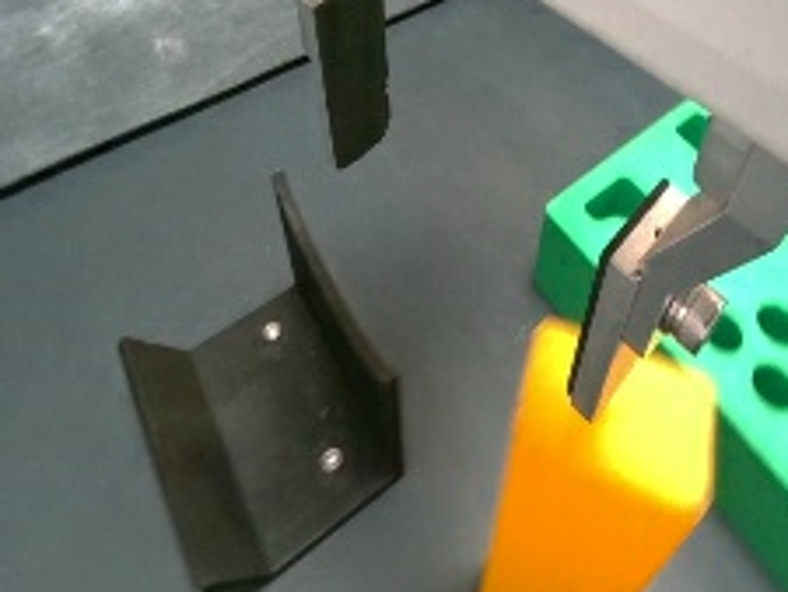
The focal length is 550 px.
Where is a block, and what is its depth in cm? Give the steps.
Pixel: (590, 513)
Edges: (504, 488), (692, 527)
Size in the image = sqrt((692 - 504)^2 + (527 - 488)^2) = 192 px
True size: about 5.1 cm
Distance from the camera = focal length * true size / size in the image = 550 * 5.1 / 192 = 14.6 cm
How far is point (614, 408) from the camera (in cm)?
14.3
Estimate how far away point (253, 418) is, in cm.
30.3
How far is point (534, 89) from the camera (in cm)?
44.9
